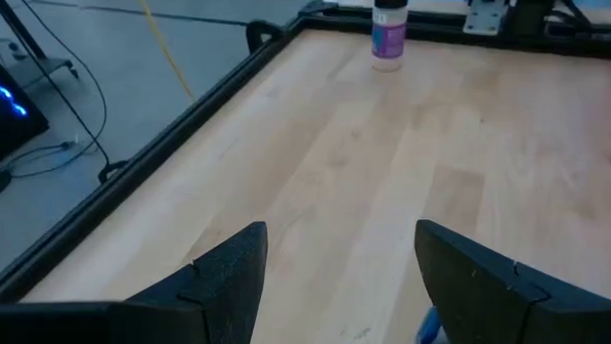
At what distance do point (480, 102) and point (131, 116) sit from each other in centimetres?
226.5

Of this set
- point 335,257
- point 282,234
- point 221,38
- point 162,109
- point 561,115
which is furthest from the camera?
point 221,38

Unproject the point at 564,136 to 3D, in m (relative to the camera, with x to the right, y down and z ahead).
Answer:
(0.281, -0.038, 0.353)

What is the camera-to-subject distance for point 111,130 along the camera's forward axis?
2101mm

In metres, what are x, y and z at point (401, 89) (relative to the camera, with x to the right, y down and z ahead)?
(0.131, -0.112, 0.451)

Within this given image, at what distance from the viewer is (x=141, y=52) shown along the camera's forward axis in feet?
9.485

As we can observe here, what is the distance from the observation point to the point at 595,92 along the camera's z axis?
0.398 metres

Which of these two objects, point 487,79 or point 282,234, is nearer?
point 282,234

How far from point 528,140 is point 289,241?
0.280 meters

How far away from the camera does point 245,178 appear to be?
363mm

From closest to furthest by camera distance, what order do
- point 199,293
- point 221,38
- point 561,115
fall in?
point 199,293 < point 561,115 < point 221,38

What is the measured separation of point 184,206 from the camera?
1.131 feet

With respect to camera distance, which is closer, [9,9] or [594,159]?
[594,159]

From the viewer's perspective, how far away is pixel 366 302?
0.830 feet

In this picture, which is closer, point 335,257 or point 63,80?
point 335,257

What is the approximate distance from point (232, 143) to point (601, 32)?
0.537m

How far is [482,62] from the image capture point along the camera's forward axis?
0.474m

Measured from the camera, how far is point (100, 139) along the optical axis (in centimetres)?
204.1

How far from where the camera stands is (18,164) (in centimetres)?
195.1

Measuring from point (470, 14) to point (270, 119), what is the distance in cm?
37.3

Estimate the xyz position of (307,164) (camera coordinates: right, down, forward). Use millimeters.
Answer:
(2, -8, 368)

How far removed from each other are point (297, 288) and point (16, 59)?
3.703 m

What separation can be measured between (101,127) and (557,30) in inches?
92.78
